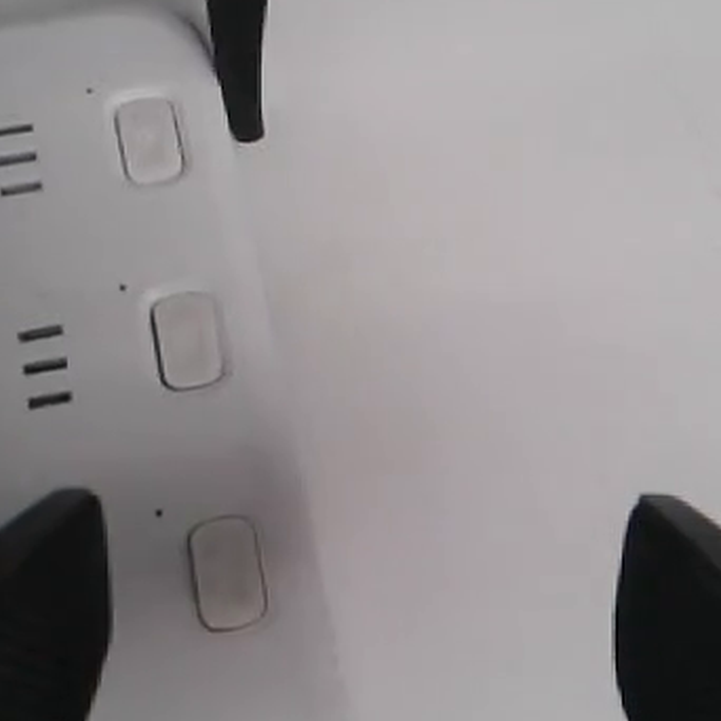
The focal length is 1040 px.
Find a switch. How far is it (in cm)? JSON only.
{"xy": [146, 121], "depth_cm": 20.0}
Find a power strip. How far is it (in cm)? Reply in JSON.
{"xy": [66, 304], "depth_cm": 18.7}
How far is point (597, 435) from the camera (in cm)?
21.4
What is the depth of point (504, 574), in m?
0.20
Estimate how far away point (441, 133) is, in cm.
23.4
